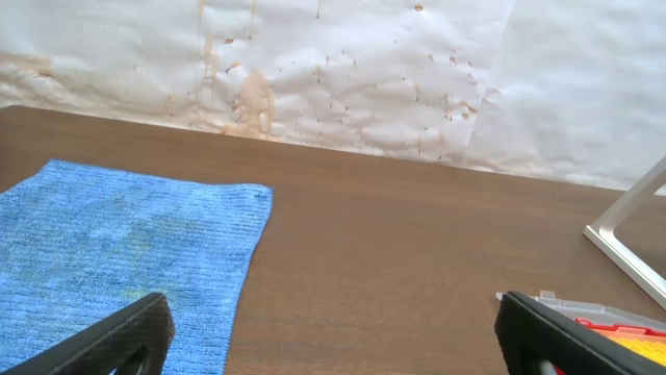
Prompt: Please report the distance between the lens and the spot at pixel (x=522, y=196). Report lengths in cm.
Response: 57.3 cm

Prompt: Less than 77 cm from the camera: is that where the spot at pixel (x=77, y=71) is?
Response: Yes

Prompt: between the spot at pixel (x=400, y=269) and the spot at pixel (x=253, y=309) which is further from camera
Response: The spot at pixel (x=400, y=269)

